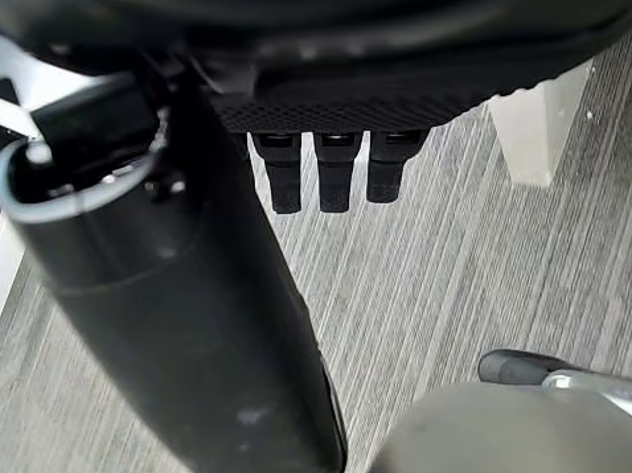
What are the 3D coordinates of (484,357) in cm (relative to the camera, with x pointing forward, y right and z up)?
(57.5, 24.0, -17.4)

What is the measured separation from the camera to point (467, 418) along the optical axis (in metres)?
0.154

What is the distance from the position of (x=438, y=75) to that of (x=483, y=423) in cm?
13.6

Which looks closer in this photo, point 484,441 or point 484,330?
point 484,441

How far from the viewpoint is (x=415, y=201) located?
2.257 feet

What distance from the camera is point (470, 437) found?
0.139 m

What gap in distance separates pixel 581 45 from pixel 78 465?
127.8 cm

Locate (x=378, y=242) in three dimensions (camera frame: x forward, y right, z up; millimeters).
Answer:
(707, 110, -12)

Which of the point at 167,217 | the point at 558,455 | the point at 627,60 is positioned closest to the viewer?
the point at 167,217

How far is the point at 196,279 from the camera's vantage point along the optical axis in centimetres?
4.9

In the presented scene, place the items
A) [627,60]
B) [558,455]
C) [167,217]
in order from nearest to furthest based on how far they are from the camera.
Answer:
1. [167,217]
2. [558,455]
3. [627,60]

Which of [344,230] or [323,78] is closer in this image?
[323,78]

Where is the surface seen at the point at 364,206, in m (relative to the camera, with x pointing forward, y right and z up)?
(0.741, 0.088, 0.054)

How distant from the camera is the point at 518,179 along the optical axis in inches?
23.59

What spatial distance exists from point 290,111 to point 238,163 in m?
0.019

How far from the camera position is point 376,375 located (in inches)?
25.73

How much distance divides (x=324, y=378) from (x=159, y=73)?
61 mm

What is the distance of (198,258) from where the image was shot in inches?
1.91

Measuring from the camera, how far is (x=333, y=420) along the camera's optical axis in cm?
8.1

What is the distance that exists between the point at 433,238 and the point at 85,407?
38.88 inches

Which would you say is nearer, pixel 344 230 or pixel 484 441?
pixel 484 441

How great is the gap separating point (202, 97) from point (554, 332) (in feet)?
1.987

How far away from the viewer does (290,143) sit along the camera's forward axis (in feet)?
0.434
